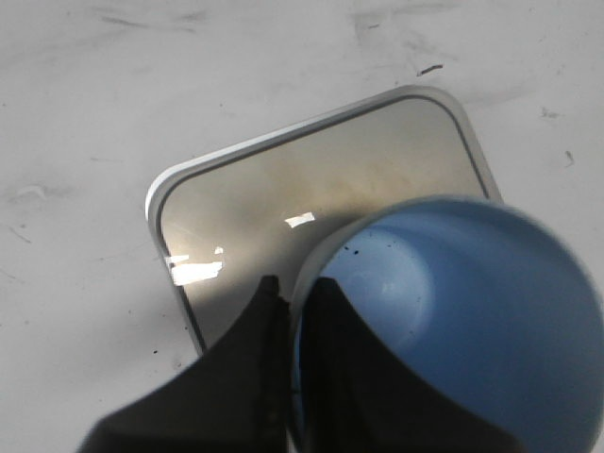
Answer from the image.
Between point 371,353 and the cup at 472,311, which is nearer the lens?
Point 371,353, I think.
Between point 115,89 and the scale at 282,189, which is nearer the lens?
The scale at 282,189, I think.
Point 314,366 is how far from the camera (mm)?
It's about 96 mm away.
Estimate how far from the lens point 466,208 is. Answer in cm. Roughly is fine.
16 cm, roughly.
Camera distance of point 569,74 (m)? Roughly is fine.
Looks like 0.25 m.
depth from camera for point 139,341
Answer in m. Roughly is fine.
Looks like 0.21 m.
